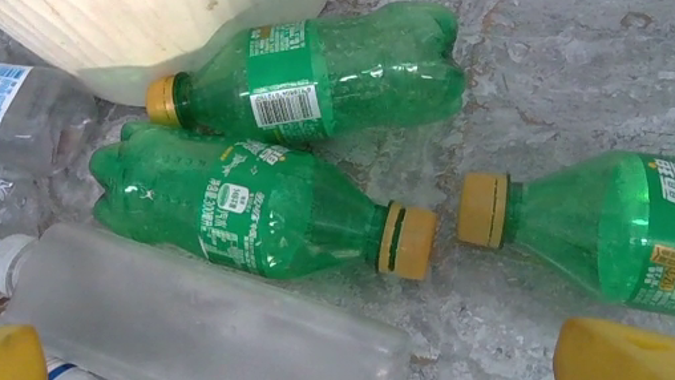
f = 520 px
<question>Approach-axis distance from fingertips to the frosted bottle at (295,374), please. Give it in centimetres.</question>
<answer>approx. 6.8 cm</answer>
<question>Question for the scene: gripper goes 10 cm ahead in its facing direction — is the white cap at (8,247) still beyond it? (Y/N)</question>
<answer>Y</answer>
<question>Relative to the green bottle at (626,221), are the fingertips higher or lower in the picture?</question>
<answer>lower</answer>
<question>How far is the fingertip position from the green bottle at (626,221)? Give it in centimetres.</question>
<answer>approx. 14.6 cm</answer>
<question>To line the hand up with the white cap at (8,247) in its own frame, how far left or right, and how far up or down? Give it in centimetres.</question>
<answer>14.2 cm left, then 8.0 cm down</answer>
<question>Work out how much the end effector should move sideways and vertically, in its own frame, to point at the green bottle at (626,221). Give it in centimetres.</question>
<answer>11.6 cm right, then 2.8 cm down</answer>
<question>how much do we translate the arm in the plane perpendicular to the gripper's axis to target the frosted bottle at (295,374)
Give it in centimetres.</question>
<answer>0.1 cm left, then 8.3 cm down</answer>
